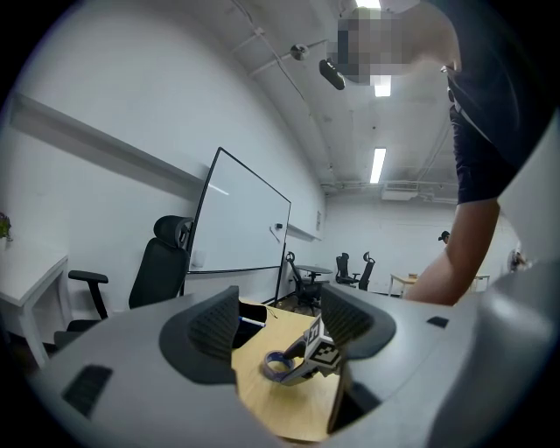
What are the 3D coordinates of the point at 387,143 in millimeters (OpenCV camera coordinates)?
(2052, -1557, 1878)

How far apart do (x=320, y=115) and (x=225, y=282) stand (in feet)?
8.854

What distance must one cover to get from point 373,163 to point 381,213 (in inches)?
79.36

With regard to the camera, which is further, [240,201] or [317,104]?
[317,104]

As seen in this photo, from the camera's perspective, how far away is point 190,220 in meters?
0.566

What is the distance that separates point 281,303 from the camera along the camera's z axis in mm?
2073

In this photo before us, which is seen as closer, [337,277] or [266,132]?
[266,132]

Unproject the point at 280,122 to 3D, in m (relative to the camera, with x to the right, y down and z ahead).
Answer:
(0.002, -1.531, 1.686)

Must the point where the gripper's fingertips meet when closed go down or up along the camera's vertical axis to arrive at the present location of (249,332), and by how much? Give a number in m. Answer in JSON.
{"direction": "down", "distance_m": 0.346}

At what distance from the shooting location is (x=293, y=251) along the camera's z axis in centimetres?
243.1

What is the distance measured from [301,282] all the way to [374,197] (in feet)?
11.090

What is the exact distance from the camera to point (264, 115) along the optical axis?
1376 mm

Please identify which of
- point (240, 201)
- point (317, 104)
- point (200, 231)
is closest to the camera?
point (200, 231)

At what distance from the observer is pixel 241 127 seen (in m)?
1.114

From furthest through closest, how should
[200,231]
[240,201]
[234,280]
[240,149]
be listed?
[234,280] > [240,149] > [240,201] > [200,231]

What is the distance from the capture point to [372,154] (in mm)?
2285

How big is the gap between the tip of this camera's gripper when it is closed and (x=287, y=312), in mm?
682

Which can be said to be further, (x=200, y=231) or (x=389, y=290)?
(x=389, y=290)

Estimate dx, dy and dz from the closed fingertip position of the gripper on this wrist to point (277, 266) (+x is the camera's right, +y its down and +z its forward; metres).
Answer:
(-0.038, 0.463, 1.438)

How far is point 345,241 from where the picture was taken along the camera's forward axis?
357.8cm

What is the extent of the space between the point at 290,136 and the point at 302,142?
0.344 m

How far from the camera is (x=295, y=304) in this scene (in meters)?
2.120

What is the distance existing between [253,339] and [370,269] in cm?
201.2

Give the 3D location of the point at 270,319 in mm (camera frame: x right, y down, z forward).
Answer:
(-45, 452, 538)

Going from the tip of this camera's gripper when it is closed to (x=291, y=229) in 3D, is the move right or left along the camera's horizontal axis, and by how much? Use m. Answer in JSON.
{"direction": "right", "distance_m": 0.196}

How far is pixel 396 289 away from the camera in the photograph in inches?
105.47

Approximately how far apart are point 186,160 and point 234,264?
0.841 m
